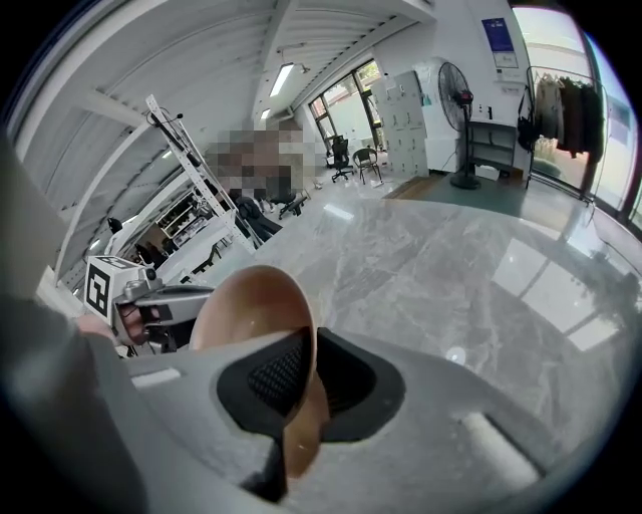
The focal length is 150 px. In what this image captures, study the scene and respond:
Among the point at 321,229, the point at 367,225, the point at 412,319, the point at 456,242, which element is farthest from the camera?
the point at 321,229

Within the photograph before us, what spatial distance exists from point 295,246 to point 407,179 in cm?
299.5

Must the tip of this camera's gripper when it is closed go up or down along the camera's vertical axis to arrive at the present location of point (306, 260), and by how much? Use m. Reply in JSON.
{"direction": "up", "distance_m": 0.036}

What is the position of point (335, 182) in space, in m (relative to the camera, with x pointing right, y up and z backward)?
(0.499, 1.931, -3.891)

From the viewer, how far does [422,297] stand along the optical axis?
0.18 metres

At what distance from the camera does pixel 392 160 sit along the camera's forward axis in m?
2.59

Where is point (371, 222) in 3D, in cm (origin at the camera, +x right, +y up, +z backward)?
(12.9, 7.3, -34.5)

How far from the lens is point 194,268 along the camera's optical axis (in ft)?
5.53

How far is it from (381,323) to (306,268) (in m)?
0.19

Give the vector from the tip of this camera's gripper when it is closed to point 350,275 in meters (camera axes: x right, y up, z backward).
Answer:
(0.066, 0.013, -0.158)

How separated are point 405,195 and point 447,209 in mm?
2164

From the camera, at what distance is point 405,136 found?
199.6cm

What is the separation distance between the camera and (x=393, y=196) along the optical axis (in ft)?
7.12

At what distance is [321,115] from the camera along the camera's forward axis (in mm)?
3958

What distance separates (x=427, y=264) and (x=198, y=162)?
1131 mm

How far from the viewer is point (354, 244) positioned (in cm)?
31.7

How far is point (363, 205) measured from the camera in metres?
0.41

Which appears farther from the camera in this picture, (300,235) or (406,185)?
(406,185)

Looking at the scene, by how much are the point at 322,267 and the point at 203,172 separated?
131.5 cm

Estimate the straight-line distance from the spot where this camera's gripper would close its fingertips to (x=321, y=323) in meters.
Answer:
0.13

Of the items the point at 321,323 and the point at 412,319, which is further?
the point at 321,323

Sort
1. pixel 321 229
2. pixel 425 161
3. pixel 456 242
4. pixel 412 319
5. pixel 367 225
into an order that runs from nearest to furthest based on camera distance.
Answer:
pixel 412 319 → pixel 456 242 → pixel 367 225 → pixel 321 229 → pixel 425 161

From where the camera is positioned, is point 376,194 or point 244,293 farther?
point 376,194

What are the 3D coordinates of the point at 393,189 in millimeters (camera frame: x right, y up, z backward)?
(1340, 1120, -2379)

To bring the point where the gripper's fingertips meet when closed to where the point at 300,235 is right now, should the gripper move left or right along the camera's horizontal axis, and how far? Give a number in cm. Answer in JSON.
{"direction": "left", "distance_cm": 4.2}

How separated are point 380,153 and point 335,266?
4.15 m

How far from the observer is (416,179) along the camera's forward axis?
223.5 centimetres
